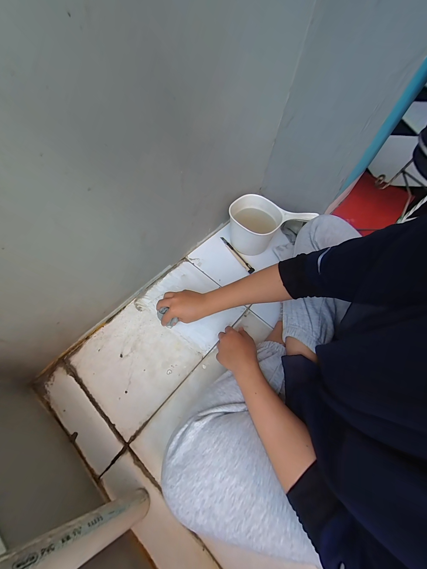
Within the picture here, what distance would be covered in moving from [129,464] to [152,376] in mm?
161

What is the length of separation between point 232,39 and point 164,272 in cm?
47.8

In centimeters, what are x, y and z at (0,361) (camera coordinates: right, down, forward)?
(-37.3, 13.5, 37.2)

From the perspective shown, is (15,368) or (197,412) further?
(15,368)

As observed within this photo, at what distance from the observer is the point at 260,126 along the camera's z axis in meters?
0.535

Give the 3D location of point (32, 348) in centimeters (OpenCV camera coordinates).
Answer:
(-34.7, 12.2, 40.7)

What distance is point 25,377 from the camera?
0.430 m

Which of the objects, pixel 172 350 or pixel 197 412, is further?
pixel 172 350

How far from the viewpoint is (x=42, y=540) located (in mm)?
208

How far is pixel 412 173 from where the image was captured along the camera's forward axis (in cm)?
75.2

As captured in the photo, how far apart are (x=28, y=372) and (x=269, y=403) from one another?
0.473 m

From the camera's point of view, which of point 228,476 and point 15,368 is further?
point 15,368

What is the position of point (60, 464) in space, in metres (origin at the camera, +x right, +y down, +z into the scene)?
(-0.266, 0.313, 0.369)

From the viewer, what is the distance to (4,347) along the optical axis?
1.180 ft

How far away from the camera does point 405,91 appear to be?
43.4cm

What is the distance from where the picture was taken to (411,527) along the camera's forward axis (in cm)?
15.5

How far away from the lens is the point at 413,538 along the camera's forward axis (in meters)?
0.153

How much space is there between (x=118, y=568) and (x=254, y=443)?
27.0cm

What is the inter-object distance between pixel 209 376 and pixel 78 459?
11.53 inches

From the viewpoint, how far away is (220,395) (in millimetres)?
374

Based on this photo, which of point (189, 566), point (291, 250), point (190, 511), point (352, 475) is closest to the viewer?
point (352, 475)

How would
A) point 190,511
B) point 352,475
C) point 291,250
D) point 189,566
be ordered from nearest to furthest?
1. point 352,475
2. point 190,511
3. point 189,566
4. point 291,250

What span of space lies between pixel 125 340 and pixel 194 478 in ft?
1.073
